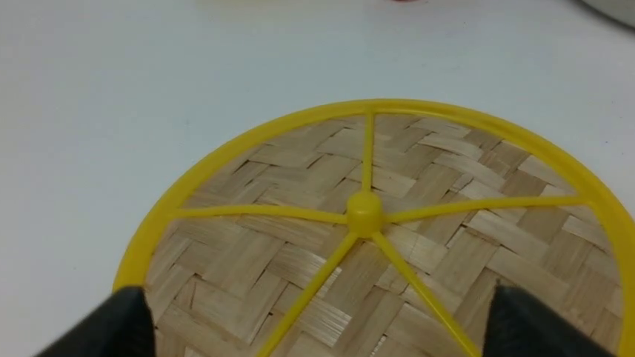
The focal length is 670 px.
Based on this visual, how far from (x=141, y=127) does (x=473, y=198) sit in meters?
0.186

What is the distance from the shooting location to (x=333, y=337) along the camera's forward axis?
0.242 m

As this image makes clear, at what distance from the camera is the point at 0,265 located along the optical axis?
30.1 cm

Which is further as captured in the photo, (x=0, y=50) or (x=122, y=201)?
(x=0, y=50)

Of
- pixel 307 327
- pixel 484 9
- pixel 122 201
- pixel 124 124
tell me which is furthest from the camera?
pixel 484 9

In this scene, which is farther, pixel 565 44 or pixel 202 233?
pixel 565 44

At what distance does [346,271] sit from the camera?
0.846ft

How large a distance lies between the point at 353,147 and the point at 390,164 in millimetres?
24

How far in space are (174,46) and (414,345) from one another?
0.268 m

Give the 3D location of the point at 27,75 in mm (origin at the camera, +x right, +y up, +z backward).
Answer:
(-181, 64, -415)

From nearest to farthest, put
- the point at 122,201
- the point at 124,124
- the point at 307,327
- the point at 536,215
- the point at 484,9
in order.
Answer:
the point at 307,327 → the point at 536,215 → the point at 122,201 → the point at 124,124 → the point at 484,9

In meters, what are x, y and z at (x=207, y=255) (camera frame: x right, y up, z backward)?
(-0.046, -0.033, -0.281)

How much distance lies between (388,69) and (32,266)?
0.215m

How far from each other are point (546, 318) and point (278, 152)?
0.232 meters

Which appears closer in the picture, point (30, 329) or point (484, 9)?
point (30, 329)

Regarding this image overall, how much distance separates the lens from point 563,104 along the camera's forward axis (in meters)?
0.347

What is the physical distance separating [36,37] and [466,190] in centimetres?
31.8

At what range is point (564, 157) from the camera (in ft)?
1.022

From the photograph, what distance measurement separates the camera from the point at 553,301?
9.78 inches

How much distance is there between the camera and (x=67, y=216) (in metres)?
0.320

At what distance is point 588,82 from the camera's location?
359 millimetres

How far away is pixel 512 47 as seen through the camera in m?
0.389

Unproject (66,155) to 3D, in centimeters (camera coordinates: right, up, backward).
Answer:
(-13.3, 1.2, -35.4)
